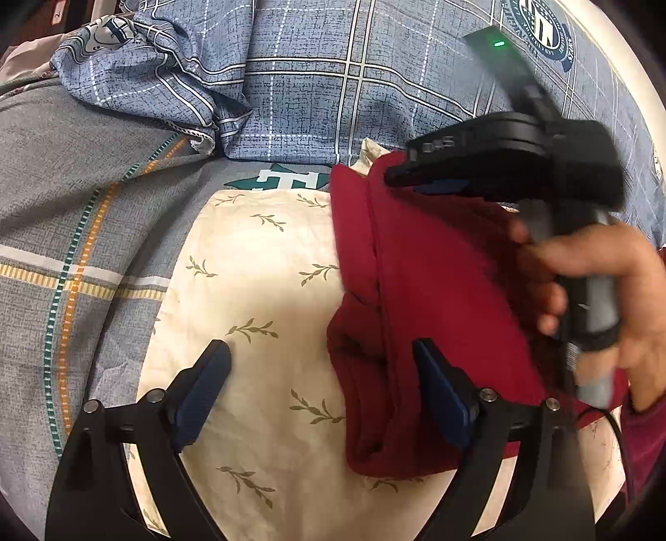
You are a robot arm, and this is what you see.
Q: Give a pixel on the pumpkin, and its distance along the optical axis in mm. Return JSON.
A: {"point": null, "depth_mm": null}
Q: What's the depth of the cream leaf-print pillow at 258,300 in this frame? Report lengths in mm. Return JSON.
A: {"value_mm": 132}
Q: Find a dark red garment and give the pixel. Return JSON.
A: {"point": [437, 291]}
Q: What's the z-distance of the point at 407,413 from the camera? Report lengths in mm. Return JSON.
A: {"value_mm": 90}
